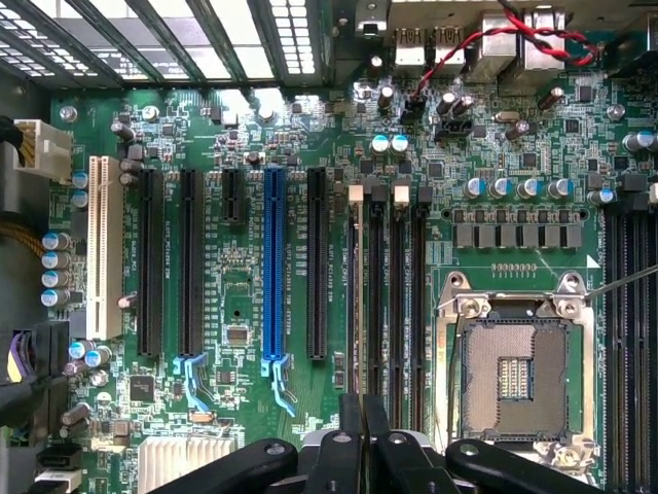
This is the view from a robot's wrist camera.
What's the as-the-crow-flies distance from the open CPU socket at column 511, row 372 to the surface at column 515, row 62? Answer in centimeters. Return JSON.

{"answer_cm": 14.2}

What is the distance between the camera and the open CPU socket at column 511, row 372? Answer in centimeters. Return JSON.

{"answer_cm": 19.4}

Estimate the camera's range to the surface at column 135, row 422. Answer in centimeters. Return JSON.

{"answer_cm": 19.9}

